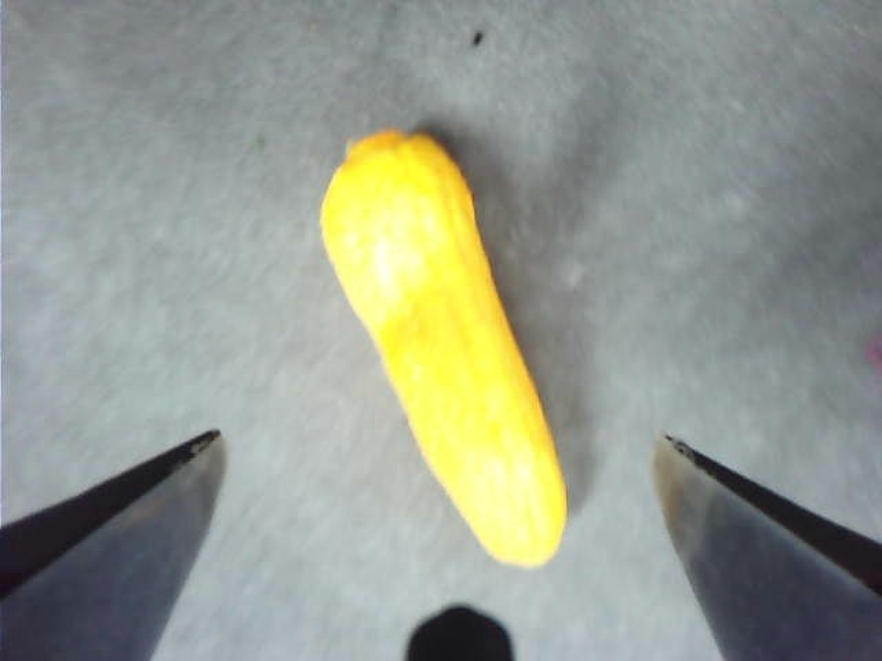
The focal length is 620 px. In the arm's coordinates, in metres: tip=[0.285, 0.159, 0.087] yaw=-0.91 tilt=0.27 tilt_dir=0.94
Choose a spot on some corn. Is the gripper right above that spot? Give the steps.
Corn: pixel (441, 358)
Where the gripper would land: (461, 404)
Error right in the image ≈ -0.005 m
Error up in the image ≈ 0.013 m
Image right, in the arm's axes = (cos(yaw), sin(yaw)) = (cos(-0.91), sin(-0.91)) = (0.614, -0.790)
Image up, in the arm's axes = (-sin(yaw), cos(yaw)) = (0.790, 0.614)
Move = error right * image right + error up * image up = -0.005 * (0.614, -0.790) + 0.013 * (0.790, 0.614) = (0.007, 0.012) m
Goal = tip + move = (0.285, 0.159) + (0.007, 0.012) = (0.292, 0.171) m
Length of the move = sqrt(0.007^2 + 0.012^2) = 0.014 m
Lined up (within 0.02 m)? 0.014 < 0.02, so yes
